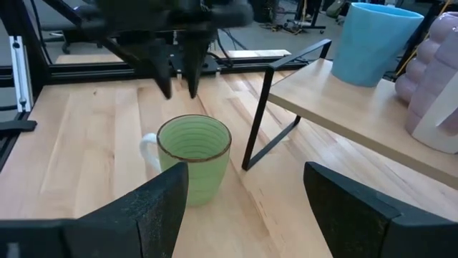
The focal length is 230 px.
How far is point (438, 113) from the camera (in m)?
0.213
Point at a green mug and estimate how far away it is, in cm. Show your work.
Pixel: (193, 138)
Edges: (166, 122), (221, 181)
Size in pixels = sqrt((221 - 166)^2 + (181 - 122)^2) = 81 px
True size: about 10.1 cm
Distance = focal length * true size / size in pixels = 230 * 10.1 / 81 = 28.7 cm
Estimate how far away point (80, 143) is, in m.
0.393
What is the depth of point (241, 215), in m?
0.317
